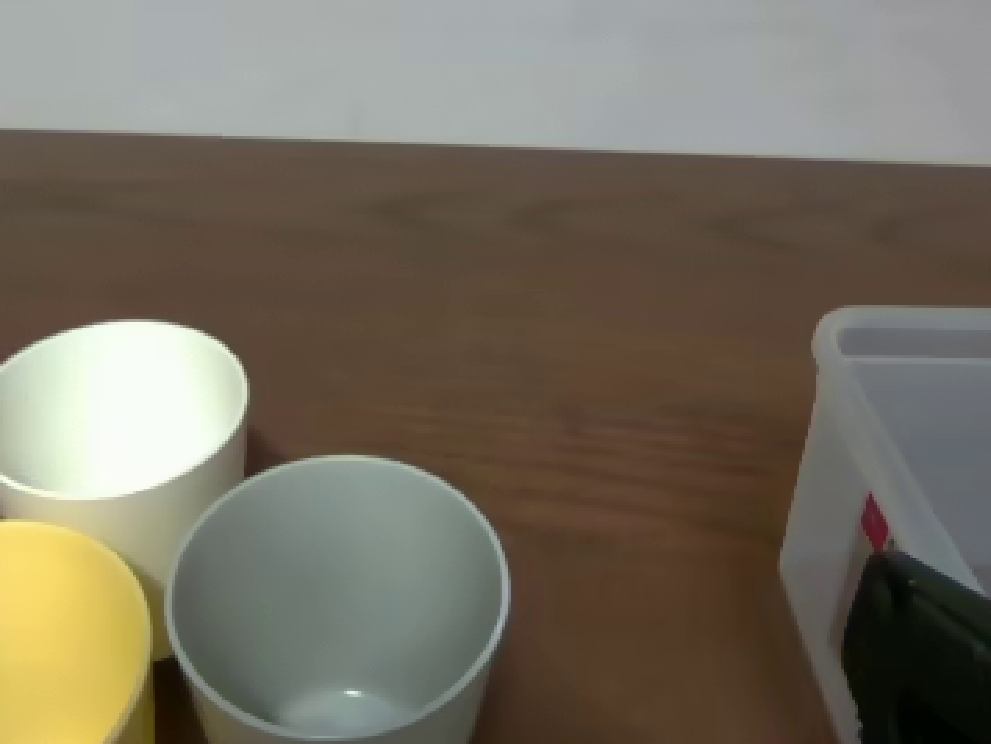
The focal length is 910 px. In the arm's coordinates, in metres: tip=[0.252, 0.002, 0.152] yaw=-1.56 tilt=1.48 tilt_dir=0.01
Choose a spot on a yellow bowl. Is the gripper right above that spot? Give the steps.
Yellow bowl: at (62, 725)
Going straight down, the gripper lands: below the image
Gap right in the image ~ -0.084 m
Gap up in the image ~ 0.074 m
Image right, in the arm's axes = (cos(yaw), sin(yaw)) = (cos(-1.56), sin(-1.56)) = (0.011, -1.000)
Image up, in the arm's axes = (-sin(yaw), cos(yaw)) = (1.000, 0.011)
Move = gap right * image right + gap up * image up = -0.084 * (0.011, -1.000) + 0.074 * (1.000, 0.011) = (0.073, 0.085) m
New position = tip + move = (0.252, 0.002) + (0.073, 0.085) = (0.325, 0.087) m
Length of the move = sqrt(0.073**2 + 0.085**2) = 0.112 m
Lined up (within 0.02 m)? 0.112 >= 0.02, so no
